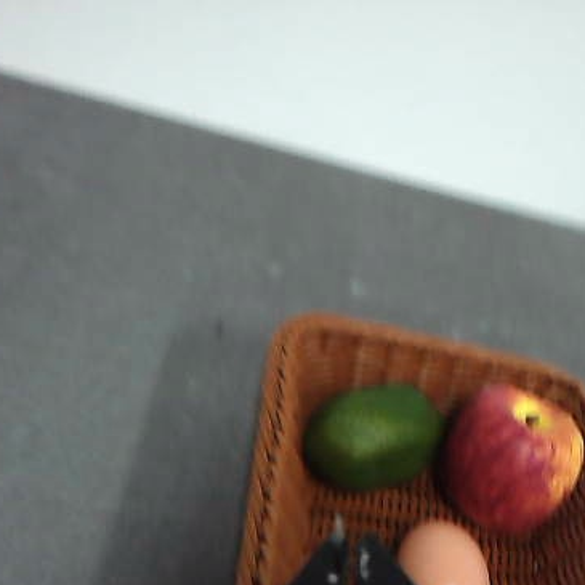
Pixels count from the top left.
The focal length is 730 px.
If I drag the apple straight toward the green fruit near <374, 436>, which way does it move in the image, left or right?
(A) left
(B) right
(A) left
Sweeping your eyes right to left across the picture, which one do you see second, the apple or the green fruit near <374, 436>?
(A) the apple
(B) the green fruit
(B) the green fruit
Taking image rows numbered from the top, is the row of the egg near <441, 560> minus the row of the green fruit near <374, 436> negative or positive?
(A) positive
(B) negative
(A) positive
